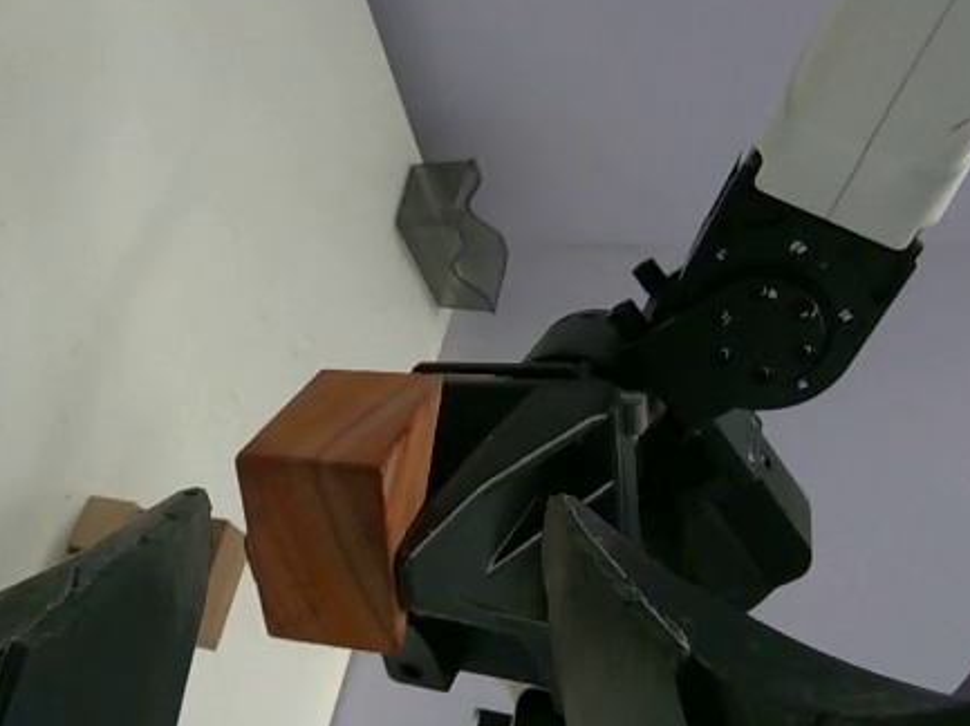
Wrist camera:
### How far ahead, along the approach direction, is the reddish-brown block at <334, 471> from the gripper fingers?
0.4 inches along the approach axis.

